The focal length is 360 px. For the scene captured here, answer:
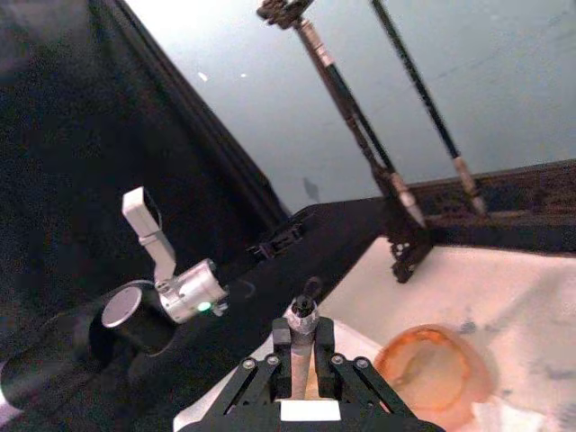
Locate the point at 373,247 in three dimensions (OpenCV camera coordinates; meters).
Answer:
(0.139, 0.050, 0.560)

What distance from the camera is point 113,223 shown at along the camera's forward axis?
91.5 centimetres

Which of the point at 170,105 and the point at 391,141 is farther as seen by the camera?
the point at 170,105

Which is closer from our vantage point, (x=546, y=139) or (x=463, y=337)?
(x=463, y=337)

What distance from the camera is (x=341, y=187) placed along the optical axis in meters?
0.829

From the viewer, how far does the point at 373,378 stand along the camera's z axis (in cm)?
12.3

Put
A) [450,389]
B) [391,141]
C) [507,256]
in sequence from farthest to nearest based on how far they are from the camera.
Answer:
[391,141]
[507,256]
[450,389]

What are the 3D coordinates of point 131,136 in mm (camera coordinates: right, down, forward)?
(-419, -218, 960)

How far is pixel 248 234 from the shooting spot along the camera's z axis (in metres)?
1.093

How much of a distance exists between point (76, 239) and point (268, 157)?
0.536 m

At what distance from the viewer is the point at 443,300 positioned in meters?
0.382

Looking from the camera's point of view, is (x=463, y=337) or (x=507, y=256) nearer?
(x=463, y=337)

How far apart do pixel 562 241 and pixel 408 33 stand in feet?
1.040

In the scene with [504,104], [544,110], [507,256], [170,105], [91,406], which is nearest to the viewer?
[507,256]

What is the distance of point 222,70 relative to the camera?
86.8cm

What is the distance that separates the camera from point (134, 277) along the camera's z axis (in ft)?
3.037

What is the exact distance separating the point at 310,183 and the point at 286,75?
297 mm

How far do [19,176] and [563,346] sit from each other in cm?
102.7

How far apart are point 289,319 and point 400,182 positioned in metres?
0.295

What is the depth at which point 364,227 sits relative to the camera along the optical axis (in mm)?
650

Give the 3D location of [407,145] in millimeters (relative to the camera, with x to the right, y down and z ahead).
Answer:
(205, -120, 599)

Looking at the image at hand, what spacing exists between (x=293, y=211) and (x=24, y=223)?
27.49 inches

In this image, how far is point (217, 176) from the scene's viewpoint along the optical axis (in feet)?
3.493
